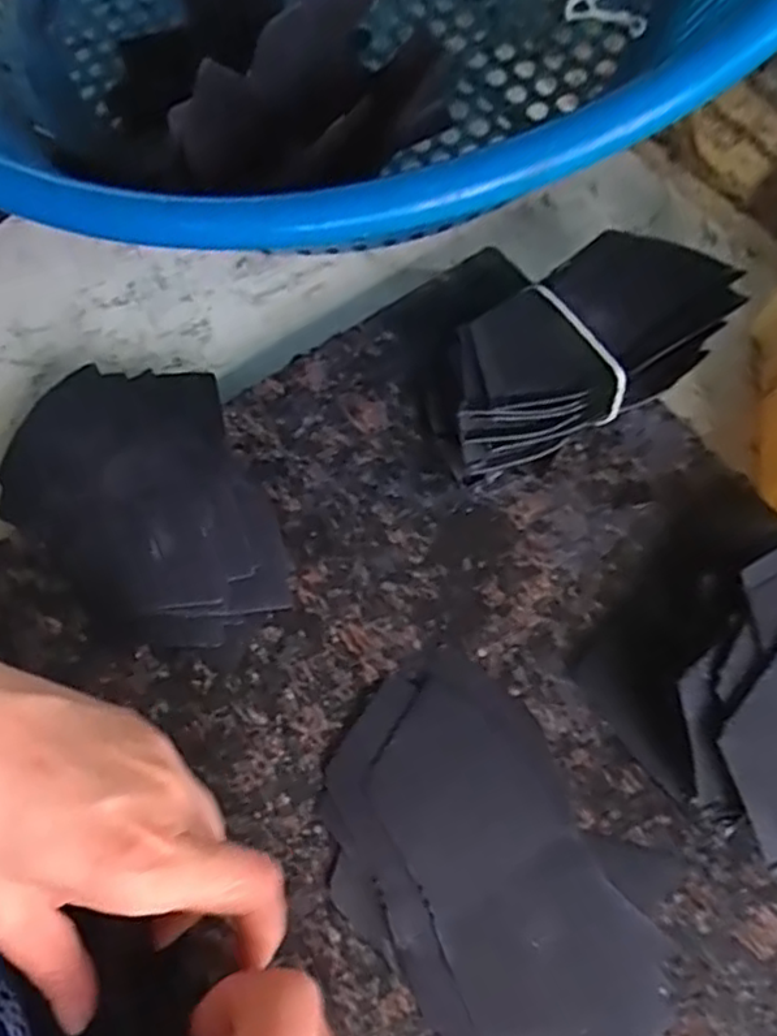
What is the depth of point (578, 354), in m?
0.340
